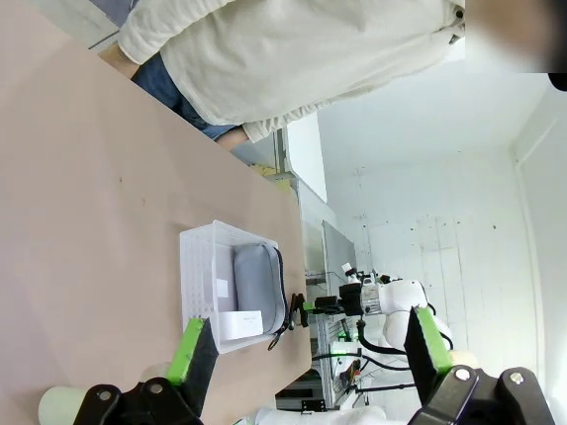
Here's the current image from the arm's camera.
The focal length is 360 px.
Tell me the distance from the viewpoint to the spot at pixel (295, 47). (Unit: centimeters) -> Its depth is about 57.4 cm.
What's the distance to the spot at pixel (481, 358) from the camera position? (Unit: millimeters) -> 2877 mm, roughly.
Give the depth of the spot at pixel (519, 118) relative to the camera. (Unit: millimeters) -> Roughly 2675 mm.
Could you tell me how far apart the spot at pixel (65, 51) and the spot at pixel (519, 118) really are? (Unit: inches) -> About 133.5 in apart.
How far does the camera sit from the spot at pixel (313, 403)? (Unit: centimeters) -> Roughly 215.7 cm from the viewpoint.
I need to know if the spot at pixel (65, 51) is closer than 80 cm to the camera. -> Yes.
